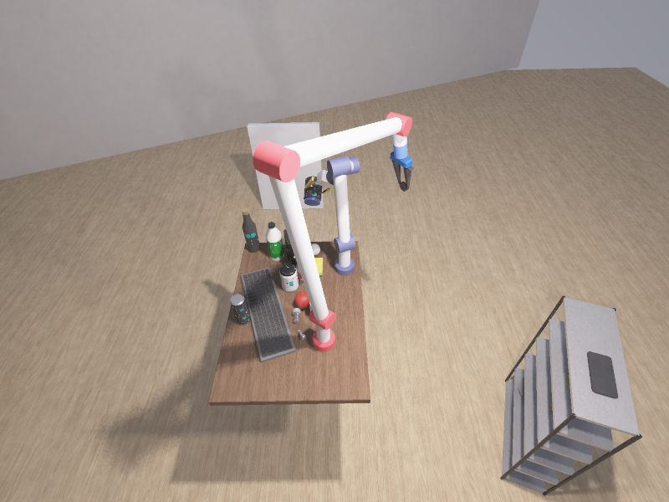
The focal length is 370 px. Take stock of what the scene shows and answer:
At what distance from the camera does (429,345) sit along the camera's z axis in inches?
86.64

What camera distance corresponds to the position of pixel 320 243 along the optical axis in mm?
1749

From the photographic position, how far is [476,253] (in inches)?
107.72

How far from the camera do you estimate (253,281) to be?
1573mm

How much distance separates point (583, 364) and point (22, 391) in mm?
2738

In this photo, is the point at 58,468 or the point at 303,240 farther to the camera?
the point at 58,468

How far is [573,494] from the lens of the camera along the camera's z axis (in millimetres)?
1661

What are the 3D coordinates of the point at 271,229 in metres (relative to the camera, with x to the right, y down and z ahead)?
(-0.269, -0.091, 1.569)

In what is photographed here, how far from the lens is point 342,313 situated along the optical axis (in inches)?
57.76

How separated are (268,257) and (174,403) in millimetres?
1011

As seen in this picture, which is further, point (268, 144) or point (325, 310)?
point (325, 310)

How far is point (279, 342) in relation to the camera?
53.58 inches

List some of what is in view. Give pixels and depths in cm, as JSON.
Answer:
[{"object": "jar", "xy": [312, 193], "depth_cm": 173.9}, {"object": "bottle", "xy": [250, 232], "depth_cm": 162.4}, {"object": "keyboard", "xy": [267, 315], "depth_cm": 144.6}]

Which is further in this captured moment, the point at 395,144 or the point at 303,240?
the point at 395,144

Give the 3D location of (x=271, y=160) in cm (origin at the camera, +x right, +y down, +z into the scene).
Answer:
(-12.0, -17.2, 69.9)

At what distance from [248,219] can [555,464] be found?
160.3 cm

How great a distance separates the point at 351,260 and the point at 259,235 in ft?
4.80

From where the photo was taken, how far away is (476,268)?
2.62 metres
